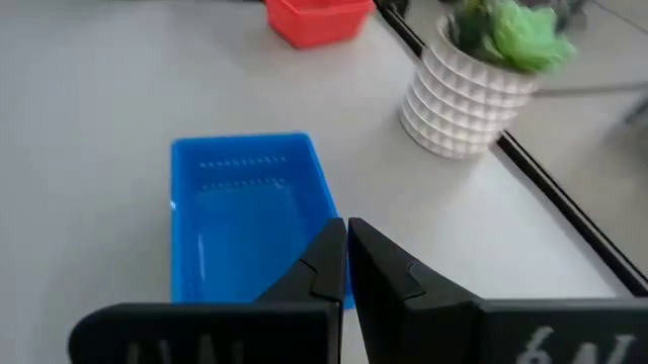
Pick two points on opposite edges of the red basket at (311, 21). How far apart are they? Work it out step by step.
Actual size ≈ 14.6 cm
Opposite edges: (269, 23), (361, 23)
Size in pixels = 361 - 269 = 92 px
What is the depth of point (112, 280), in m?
0.24
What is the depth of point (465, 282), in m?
0.30
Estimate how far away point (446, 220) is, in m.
0.34
